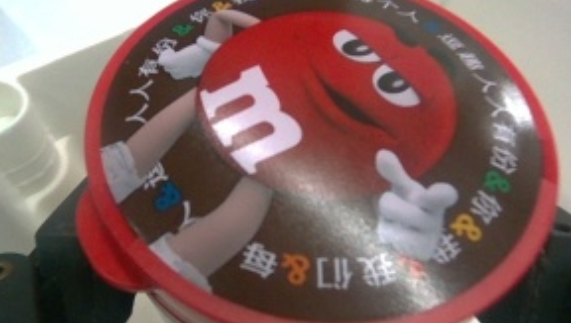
Q: What margin of depth does the white bin at (528,6) have over the red lid at (320,155)? I need it in cm. Roughly is fine.
A: 10 cm
Q: Find how much deeper point (36,16) is than point (570,32) in this image. I need it in cm. Roughly is fine.
A: 6 cm
Q: How much distance separates the camera from point (556,238)? I need it in cm. Roughly is fine.
A: 7 cm
